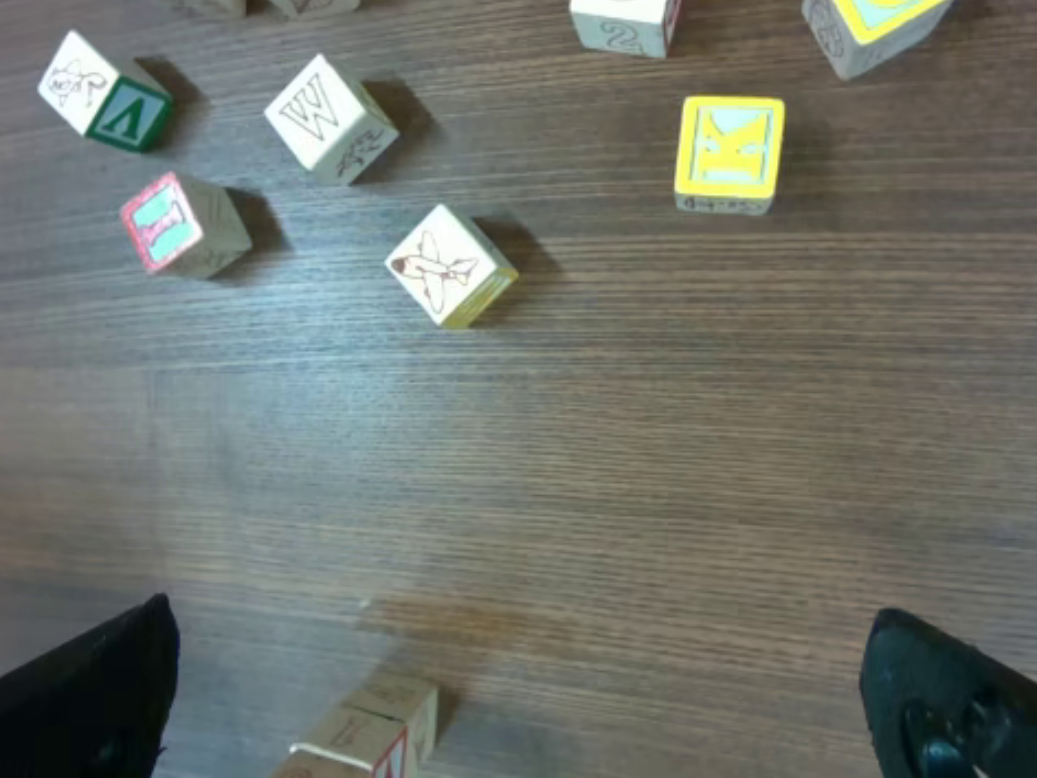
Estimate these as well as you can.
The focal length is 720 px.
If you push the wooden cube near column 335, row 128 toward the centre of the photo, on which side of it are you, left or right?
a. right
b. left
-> b
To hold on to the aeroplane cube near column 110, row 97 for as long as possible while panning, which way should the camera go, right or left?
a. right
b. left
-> b
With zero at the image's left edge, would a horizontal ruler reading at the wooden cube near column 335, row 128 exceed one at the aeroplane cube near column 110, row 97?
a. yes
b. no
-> a
